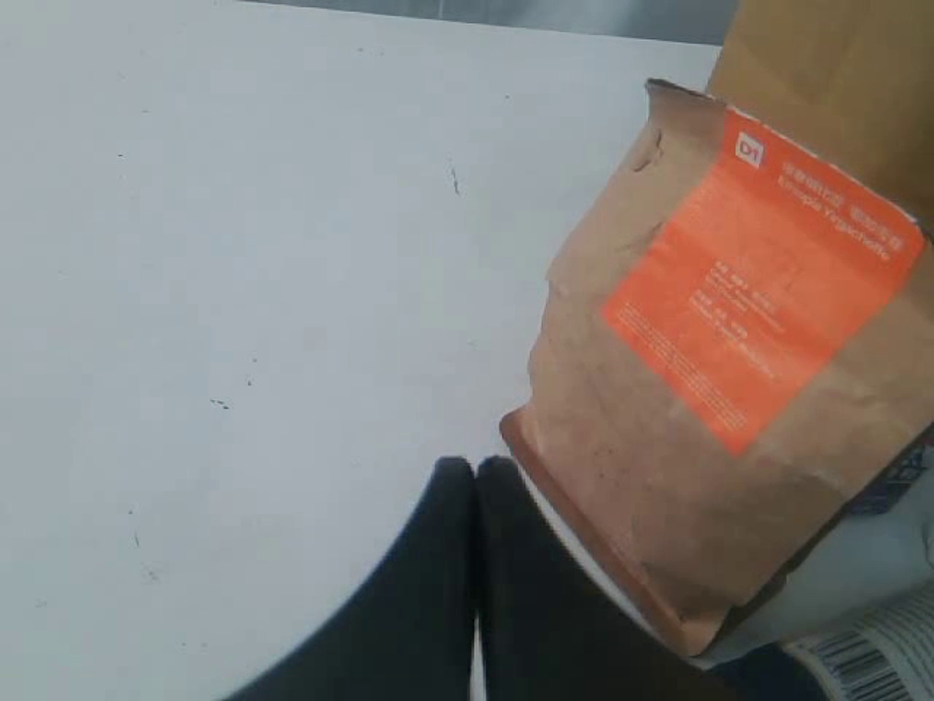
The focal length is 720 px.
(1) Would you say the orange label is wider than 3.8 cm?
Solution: yes
